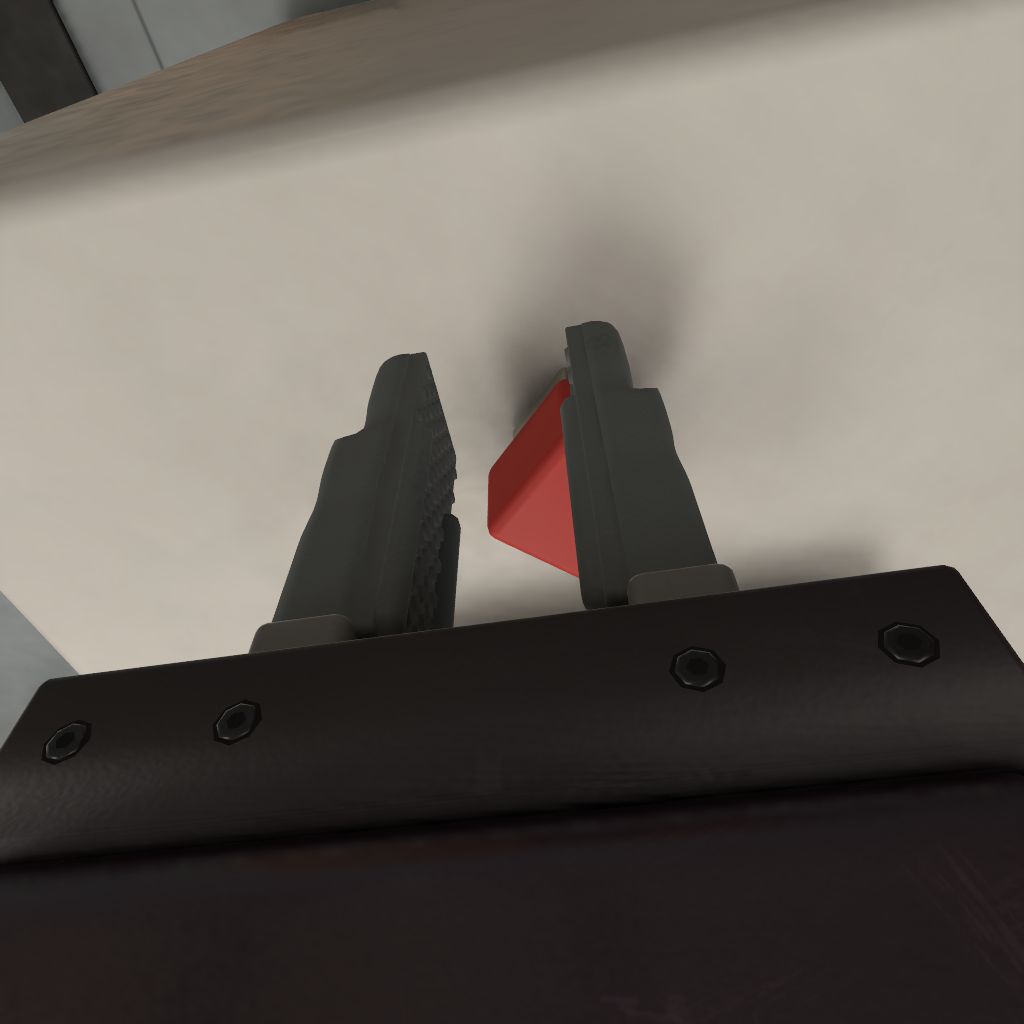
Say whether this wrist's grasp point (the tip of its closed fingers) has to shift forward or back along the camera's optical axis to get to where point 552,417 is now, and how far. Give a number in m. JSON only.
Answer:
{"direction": "forward", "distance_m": 0.095}

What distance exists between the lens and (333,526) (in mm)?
102

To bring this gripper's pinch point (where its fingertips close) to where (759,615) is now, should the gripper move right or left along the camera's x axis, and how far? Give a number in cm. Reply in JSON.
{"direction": "right", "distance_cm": 2.4}

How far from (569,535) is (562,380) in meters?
0.058

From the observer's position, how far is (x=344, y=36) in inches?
19.68

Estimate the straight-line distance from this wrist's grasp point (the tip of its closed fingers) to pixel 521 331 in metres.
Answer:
0.135

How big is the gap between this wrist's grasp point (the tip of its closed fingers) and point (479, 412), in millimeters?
152

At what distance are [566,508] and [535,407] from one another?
6.2 cm

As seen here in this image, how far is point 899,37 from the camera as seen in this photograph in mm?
218

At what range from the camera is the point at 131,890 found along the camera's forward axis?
5.4 centimetres

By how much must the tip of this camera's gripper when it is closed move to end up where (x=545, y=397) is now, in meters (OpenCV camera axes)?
(0.015, -0.022, 0.135)

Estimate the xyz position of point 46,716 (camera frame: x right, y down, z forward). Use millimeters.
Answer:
(-48, 21, 71)

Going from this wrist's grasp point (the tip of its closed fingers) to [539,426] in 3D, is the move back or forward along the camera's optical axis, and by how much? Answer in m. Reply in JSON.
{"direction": "forward", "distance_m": 0.103}

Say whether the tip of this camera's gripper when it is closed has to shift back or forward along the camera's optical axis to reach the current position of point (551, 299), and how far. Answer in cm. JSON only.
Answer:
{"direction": "forward", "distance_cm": 11.8}

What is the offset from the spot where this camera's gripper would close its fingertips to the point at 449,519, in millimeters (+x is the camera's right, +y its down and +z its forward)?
(-11, 27, -15)

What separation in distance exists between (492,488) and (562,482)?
0.039 metres

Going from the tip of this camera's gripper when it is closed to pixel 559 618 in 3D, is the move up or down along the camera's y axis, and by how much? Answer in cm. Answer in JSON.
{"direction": "down", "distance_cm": 3.6}

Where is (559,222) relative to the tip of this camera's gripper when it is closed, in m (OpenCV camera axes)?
(0.018, -0.080, 0.100)

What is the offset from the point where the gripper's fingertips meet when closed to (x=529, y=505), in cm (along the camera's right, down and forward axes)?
(0.7, 2.3, 9.5)

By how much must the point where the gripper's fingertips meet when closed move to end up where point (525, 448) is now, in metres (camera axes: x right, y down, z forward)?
(0.006, 0.002, 0.106)
